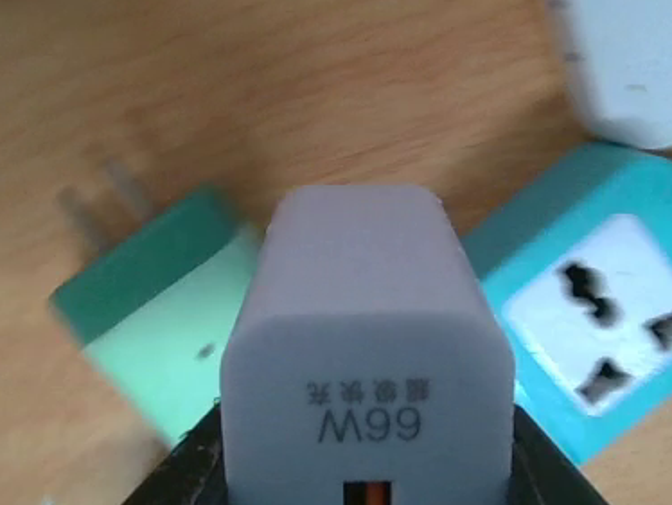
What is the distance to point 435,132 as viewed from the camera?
6.60 inches

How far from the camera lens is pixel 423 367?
0.224 ft

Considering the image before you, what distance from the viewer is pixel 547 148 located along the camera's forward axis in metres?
0.17

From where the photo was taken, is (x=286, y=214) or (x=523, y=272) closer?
(x=286, y=214)

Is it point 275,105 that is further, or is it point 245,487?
point 275,105

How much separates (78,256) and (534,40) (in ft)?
0.40

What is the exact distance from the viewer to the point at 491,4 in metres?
0.16

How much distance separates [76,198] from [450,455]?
0.13 m

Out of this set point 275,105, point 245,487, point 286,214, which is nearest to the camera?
point 245,487

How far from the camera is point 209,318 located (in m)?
0.15

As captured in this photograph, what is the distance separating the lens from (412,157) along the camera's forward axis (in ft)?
0.55

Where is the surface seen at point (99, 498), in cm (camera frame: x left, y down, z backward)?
(6.0, 6.2, -18.7)

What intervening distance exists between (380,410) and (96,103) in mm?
123

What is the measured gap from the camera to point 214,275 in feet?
0.48

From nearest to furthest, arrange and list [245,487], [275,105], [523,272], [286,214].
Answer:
[245,487] < [286,214] < [523,272] < [275,105]

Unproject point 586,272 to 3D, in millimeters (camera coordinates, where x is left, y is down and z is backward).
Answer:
(-52, 4, -145)

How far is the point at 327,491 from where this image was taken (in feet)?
0.23

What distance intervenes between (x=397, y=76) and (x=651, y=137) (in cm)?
5.9

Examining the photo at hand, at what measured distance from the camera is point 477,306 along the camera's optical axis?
7.1 centimetres

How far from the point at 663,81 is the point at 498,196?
46mm

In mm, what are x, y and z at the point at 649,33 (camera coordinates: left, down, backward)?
(-69, -48, -147)

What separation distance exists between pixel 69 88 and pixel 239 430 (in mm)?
120

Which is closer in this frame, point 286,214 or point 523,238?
point 286,214
